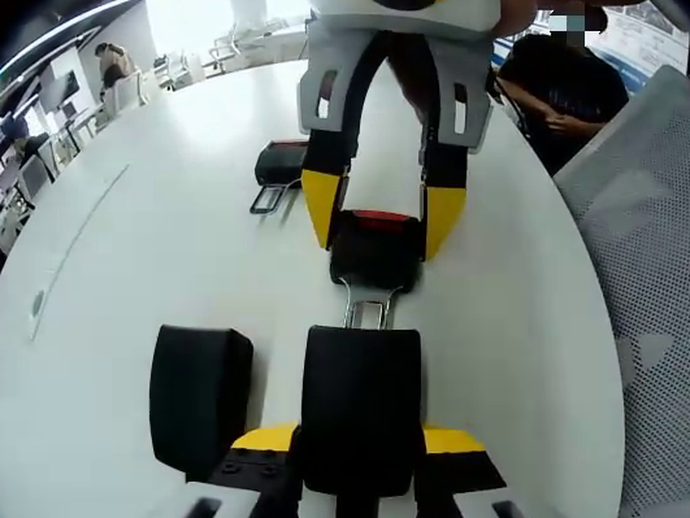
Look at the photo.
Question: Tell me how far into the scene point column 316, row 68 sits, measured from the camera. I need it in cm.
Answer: 11.7 cm

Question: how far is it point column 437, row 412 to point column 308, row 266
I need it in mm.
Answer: 111 mm

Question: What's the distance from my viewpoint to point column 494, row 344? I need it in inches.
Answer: 5.2 in

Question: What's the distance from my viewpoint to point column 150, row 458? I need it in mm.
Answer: 97 mm

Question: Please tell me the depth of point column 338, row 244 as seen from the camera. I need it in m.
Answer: 0.153 m

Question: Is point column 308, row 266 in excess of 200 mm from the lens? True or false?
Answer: false

